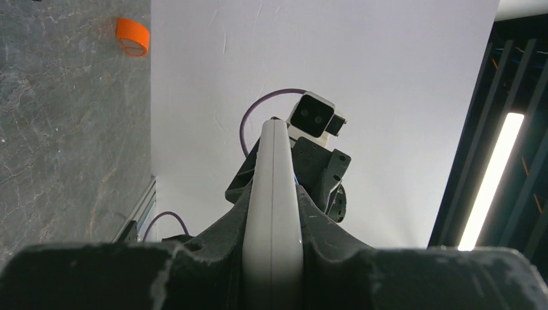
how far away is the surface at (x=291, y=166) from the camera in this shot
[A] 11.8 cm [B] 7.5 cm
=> A
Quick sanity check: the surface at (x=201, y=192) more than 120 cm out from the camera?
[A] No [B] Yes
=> A
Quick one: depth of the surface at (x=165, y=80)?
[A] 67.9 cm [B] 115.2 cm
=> A
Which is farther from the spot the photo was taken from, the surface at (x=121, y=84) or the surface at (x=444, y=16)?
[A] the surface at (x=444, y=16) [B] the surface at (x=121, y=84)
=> A
